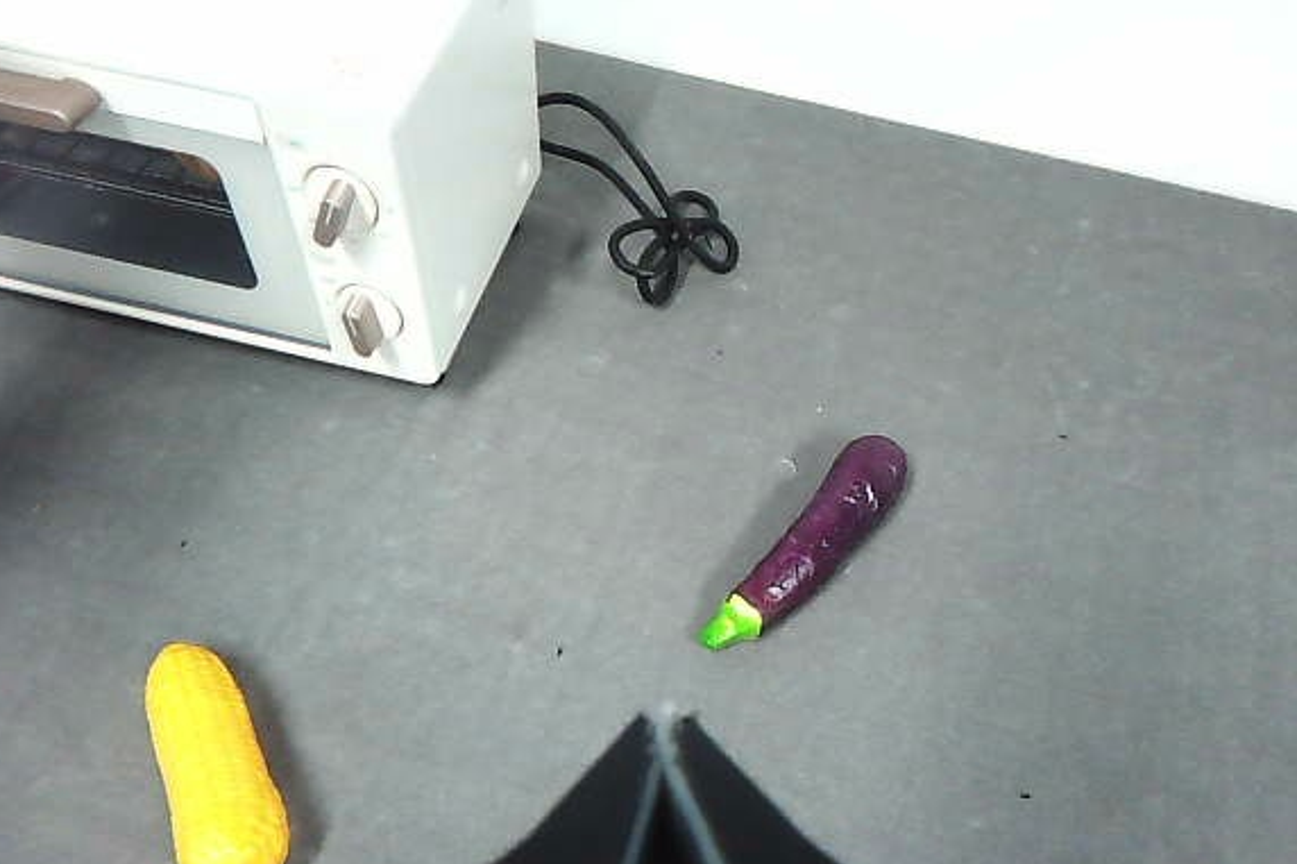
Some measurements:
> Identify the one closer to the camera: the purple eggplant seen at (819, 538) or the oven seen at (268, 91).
the oven
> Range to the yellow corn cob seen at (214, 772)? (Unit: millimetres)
454 mm
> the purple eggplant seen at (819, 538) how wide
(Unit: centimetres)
3.3 cm
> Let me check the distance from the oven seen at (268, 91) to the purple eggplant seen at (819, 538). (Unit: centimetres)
33.8 cm
